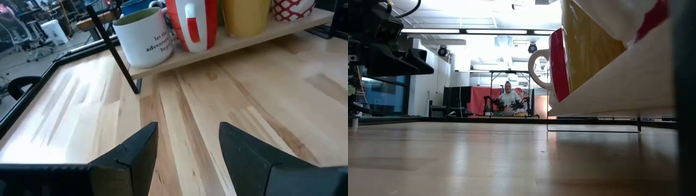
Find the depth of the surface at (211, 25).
310 mm
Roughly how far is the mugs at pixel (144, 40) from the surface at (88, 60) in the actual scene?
422 mm
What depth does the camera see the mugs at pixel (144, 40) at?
315 mm
